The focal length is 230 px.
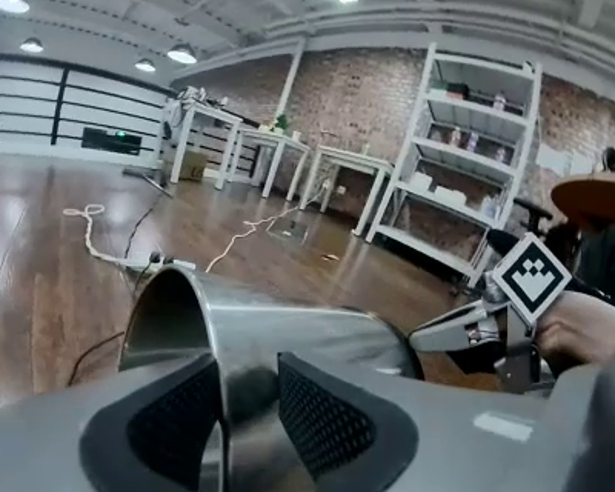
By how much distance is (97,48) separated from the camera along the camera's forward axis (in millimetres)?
3236

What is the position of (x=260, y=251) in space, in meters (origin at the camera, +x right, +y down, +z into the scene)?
(-0.211, 0.025, 1.038)

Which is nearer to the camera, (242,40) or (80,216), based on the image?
(80,216)

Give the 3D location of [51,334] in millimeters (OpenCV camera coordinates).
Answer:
(-455, 173, 246)

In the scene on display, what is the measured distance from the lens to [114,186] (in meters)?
1.133

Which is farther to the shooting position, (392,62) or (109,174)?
(392,62)

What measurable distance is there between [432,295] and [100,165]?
114.24 inches

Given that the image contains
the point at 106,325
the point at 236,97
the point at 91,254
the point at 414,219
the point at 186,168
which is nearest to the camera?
the point at 106,325

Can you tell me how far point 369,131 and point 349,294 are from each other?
246.0 cm

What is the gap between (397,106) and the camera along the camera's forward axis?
8.290 feet

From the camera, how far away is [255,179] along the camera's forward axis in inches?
139.98

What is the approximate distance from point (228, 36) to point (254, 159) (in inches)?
110.85

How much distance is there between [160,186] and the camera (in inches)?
58.36

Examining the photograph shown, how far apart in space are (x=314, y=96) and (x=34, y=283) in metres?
3.706

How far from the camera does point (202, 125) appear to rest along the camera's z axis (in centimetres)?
211.0

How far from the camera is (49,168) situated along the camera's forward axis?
0.990m

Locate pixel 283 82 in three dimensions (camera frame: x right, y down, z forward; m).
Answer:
(-0.273, -2.722, 3.385)

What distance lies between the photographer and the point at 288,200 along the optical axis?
2.974 metres

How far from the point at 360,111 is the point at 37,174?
10.980ft

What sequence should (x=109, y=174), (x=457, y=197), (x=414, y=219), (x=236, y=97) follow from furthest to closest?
(x=236, y=97), (x=414, y=219), (x=457, y=197), (x=109, y=174)

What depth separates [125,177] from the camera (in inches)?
55.52

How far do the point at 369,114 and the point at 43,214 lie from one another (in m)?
3.223

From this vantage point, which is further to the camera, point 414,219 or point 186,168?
point 414,219
